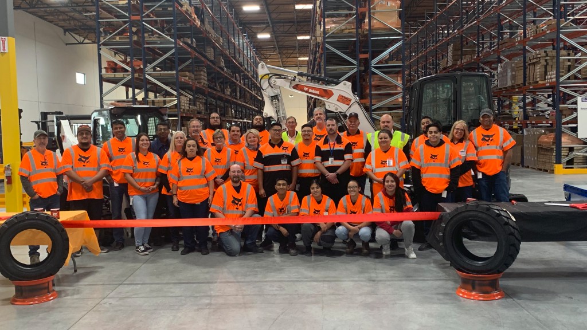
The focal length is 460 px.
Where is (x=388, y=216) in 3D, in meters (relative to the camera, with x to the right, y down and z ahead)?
(1.09, 0.59, 5.21)

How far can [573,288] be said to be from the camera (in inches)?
185

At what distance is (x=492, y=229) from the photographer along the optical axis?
4.48m

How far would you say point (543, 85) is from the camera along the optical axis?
13.8 m

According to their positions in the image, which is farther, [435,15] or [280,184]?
[435,15]

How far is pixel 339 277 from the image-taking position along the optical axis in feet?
17.3

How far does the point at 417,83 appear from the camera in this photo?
820 centimetres

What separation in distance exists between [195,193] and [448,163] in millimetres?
3546

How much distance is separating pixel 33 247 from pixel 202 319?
127 inches

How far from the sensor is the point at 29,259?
21.0 ft

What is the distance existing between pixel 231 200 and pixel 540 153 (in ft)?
40.9

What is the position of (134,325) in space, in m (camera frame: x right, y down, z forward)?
(-1.41, 1.42, 4.04)

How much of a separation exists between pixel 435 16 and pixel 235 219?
65.4 feet

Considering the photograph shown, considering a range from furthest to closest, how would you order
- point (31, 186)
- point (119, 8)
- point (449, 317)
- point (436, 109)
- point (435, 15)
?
point (435, 15) → point (119, 8) → point (436, 109) → point (31, 186) → point (449, 317)

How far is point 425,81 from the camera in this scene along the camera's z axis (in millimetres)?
8031

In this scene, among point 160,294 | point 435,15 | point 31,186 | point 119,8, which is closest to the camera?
point 160,294

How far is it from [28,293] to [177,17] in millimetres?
13032

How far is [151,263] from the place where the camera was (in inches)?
240

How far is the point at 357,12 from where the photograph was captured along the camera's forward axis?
1277 centimetres

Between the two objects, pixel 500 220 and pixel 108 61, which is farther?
pixel 108 61

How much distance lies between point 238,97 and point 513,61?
16.1m

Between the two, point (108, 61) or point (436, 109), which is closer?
point (436, 109)

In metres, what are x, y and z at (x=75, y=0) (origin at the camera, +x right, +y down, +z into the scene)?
(-10.94, -8.26, 22.91)
